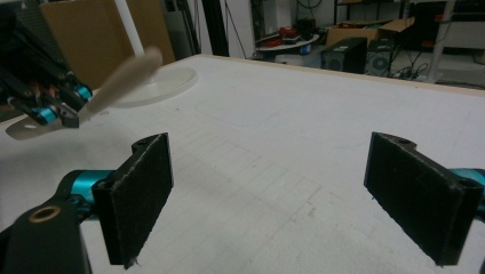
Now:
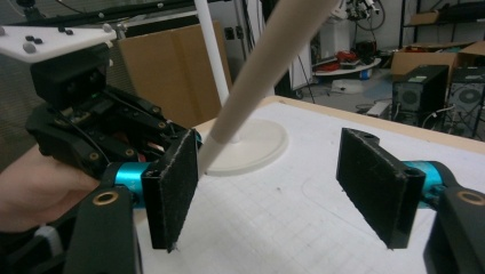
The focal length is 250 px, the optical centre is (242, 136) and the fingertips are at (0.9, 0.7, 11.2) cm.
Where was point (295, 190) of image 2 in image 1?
[190, 108]
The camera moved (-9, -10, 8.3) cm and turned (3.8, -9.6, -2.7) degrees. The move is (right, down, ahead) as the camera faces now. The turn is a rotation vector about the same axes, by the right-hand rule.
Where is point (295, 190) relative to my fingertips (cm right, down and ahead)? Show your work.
Same point in image 1: (190, 108)
Lens distortion: small
With the camera's turn undone = (190, 108) rotated by (-3.8, 9.6, 2.7) degrees = (234, 124)
Parallax in y = 124 - 190 = -66 px
Pixels from centre = 124 - 136 = -12 px
Depth = (focal length · move down - pixels from centre · move ahead) / parallax = (250 · (-10) - (-12) · 8.3) / (-66) = (-2500 - (-99.6)) / (-66) = -2400.4 / (-66) = 36.4 cm
Right of the camera = (x - centre x) · depth / focal length = (295 - 242) · 36.4 / 250 = 7.7 cm
Down from the camera = (y - centre y) · depth / focal length = (190 - 136) · 36.4 / 250 = 7.9 cm
Offset = (right, down, depth) - fingertips = (7.7, 7.9, 36.4) - (0.9, 0.7, 11.2) = (6.8, 7.2, 25.2) cm
If I closed now, would that point be between the fingertips? no
